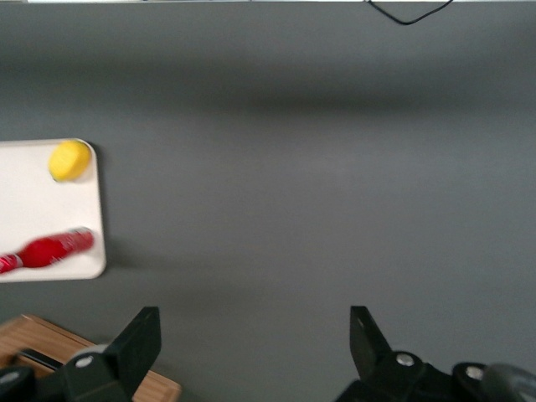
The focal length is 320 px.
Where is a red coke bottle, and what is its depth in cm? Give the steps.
Location: (43, 251)
Edges: (41, 238), (50, 263)
Size in pixels = sqrt((50 - 41)**2 + (263 - 238)**2) = 27 px
Real size ~ 4.3 cm
Depth = focal length * real size / size in pixels = 320 * 4.3 / 27 = 51.0 cm
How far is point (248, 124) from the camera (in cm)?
60.6
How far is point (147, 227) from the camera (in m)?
0.618
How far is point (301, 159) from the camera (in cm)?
60.9
